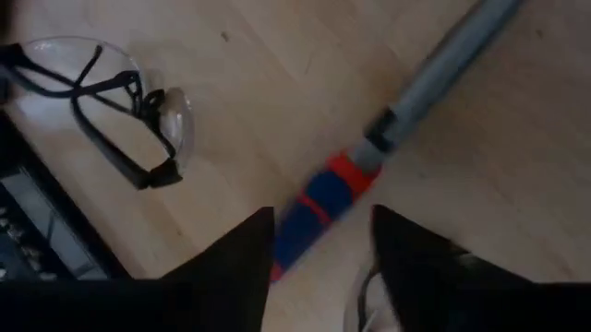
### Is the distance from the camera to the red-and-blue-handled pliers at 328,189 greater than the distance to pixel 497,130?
Yes.

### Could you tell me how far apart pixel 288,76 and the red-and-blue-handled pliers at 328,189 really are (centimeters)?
5.9 cm.

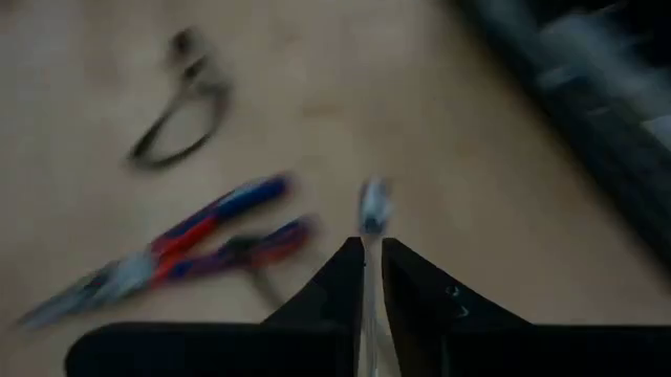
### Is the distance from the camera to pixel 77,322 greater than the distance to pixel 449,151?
No.

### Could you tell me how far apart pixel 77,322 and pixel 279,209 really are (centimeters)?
15.5 cm.

